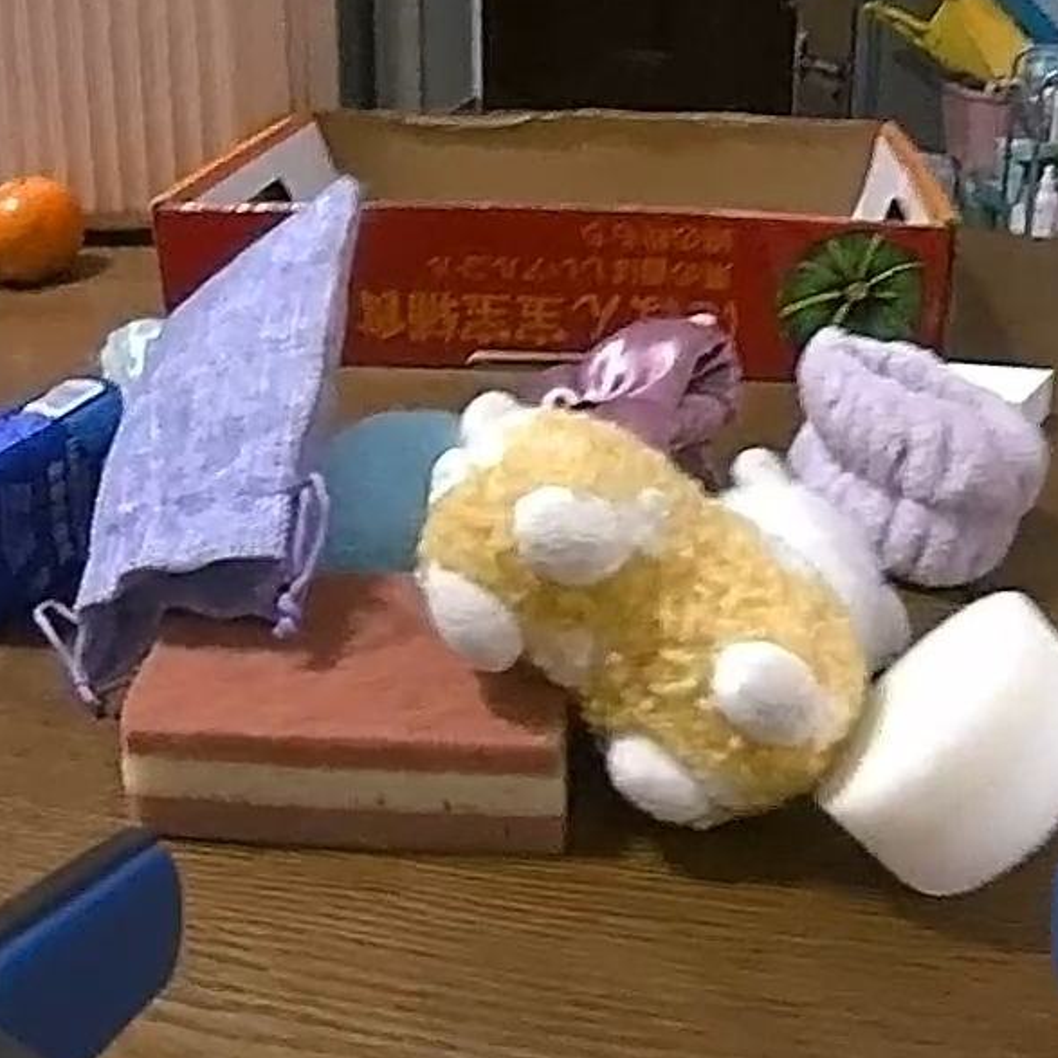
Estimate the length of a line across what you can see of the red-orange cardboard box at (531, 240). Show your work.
Physical size ≈ 31.9 cm
Edges: (153, 228), (953, 254)
Apparent size = √((953 − 153)² + (254 − 228)²) = 800 px
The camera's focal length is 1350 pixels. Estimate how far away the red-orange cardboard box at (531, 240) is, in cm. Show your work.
Distance from the camera = focal length × physical size / apparent size = 1350 × 31.9 / 800 = 53.8 cm
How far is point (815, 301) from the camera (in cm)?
51.4
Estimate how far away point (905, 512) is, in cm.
38.0
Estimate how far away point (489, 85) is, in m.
4.854
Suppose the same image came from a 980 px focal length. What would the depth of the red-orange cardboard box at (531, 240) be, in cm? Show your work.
Distance from the camera = focal length × physical size / apparent size = 980 × 31.9 / 800 = 39.1 cm
